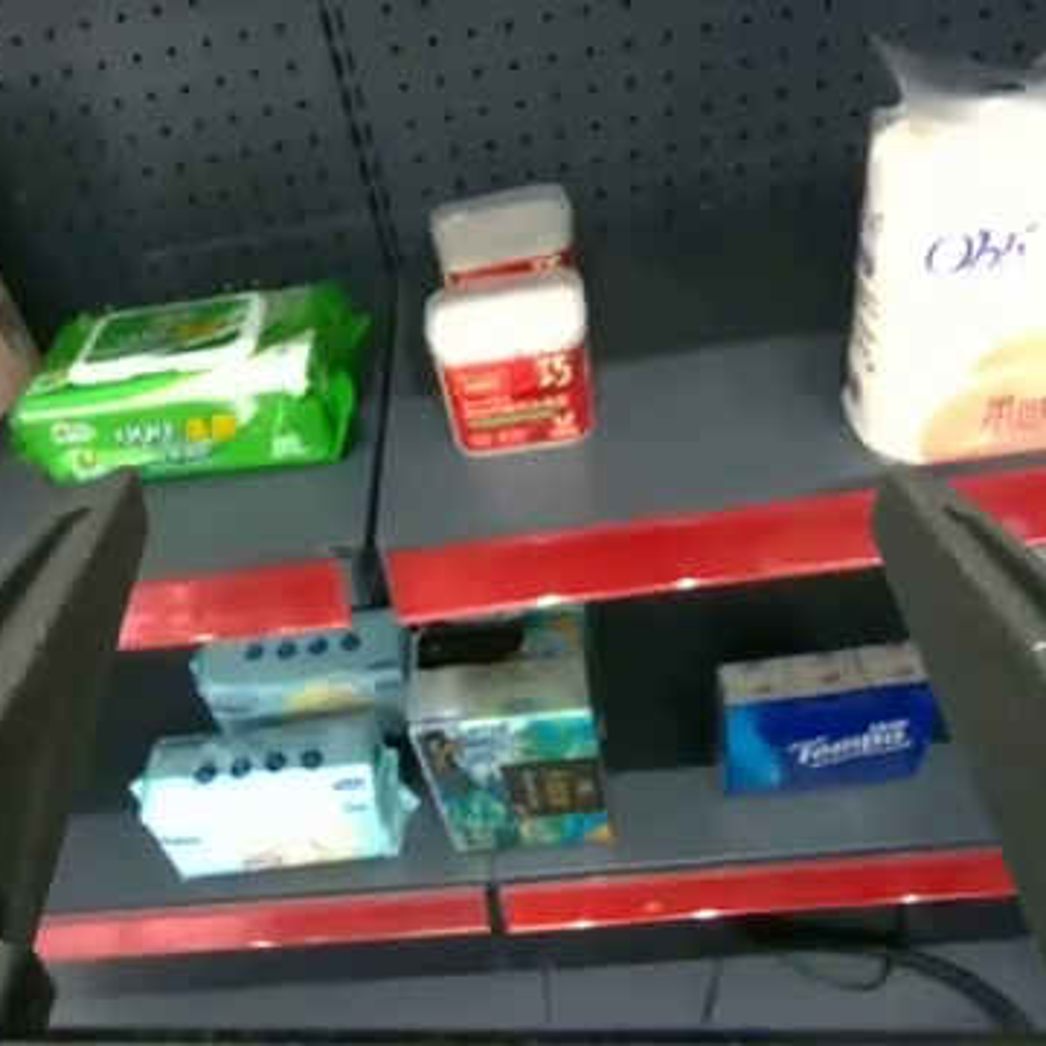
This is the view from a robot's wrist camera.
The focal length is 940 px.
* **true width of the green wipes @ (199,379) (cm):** 11
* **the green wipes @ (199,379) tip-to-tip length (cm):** 20
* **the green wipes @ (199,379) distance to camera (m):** 0.54
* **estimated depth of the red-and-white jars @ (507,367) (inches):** 19
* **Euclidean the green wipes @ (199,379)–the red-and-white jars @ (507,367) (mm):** 179
